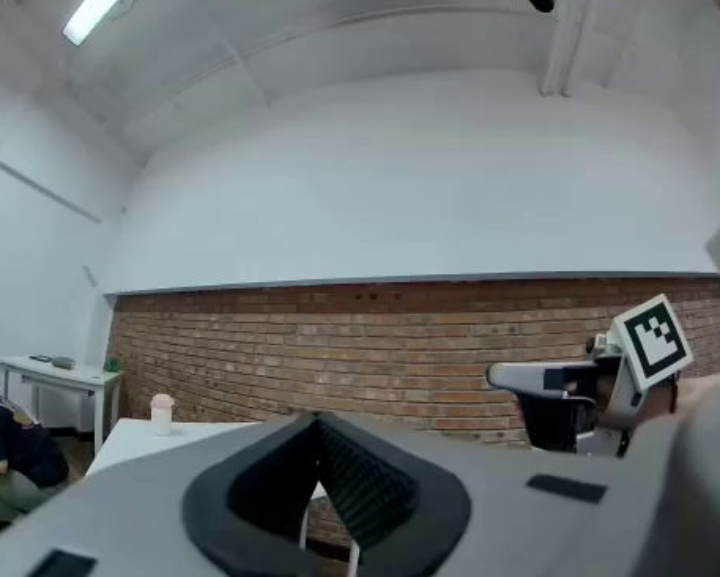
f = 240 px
What's the range from the camera to the point at column 366, row 133 (cm)? Number only.
=> 134
Please determine whether the point at column 180, row 385 is closer to the camera than the table near column 139, row 437.
=> no
the depth at the point at column 233, row 253 (cm)? Number only.
=> 125
I'd like to know the distance between the table near column 139, row 437 and the point at column 178, row 204. (Unit: cm) Number only.
=> 176
depth of the point at column 128, row 290
(Unit: cm) Number only.
=> 136
From the camera's point of view, is the point at column 405, row 167 or the point at column 178, row 204 farther away?
=> point at column 178, row 204
distance from camera to the point at column 298, row 166 (cm)? Number only.
=> 136
Now find how far the point at column 298, row 166 is from the point at column 128, row 290. (Unit: cm) Number only.
=> 167
